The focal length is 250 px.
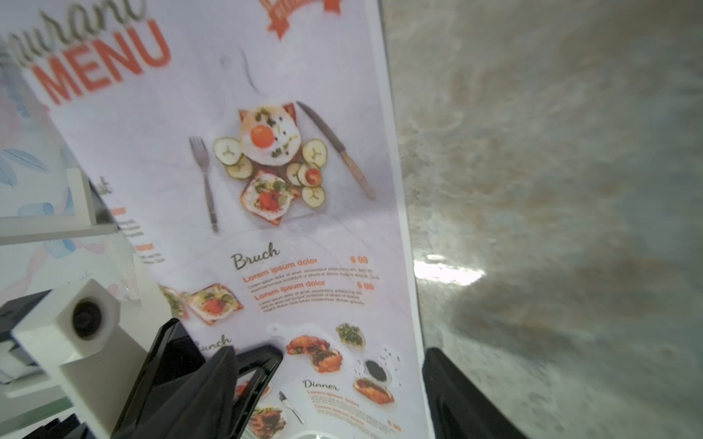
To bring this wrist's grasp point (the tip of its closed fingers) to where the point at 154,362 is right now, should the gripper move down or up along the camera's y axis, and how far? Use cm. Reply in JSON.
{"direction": "down", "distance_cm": 3.8}

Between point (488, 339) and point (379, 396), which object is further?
point (379, 396)

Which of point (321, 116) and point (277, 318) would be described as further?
point (277, 318)

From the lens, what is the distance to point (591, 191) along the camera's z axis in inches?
2.48

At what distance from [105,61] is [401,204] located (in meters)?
0.112

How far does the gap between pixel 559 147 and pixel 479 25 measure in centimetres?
3.6

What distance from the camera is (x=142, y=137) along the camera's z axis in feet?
0.307

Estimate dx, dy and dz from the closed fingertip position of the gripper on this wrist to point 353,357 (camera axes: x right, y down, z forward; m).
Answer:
(0.010, 0.027, 0.053)

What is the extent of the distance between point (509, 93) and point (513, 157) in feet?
0.053

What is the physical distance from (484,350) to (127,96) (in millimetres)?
161

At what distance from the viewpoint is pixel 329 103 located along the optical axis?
0.093 m

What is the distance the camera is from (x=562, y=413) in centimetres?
8.9

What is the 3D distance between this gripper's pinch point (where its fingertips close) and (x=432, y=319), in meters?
0.044

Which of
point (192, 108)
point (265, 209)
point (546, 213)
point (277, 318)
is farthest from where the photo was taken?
point (277, 318)

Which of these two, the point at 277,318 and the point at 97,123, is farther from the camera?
the point at 277,318

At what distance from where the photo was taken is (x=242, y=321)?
0.469 feet

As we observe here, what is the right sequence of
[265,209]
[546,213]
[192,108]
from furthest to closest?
[265,209] → [192,108] → [546,213]

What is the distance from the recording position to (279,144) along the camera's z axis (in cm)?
10.0

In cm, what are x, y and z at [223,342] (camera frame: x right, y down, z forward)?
(-6.8, 6.8, 14.7)

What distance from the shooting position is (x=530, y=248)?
0.247ft

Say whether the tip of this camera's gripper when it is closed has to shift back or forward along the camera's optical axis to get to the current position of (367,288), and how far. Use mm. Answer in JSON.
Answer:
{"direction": "forward", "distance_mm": 26}

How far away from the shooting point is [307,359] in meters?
0.163

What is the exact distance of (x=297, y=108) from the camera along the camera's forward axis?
94 millimetres

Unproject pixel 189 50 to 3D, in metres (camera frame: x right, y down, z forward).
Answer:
(-0.050, -0.054, 0.084)

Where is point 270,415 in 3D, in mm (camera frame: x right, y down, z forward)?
(-49, 137, 185)

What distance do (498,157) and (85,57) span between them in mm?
134

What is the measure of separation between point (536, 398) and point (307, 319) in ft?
0.354
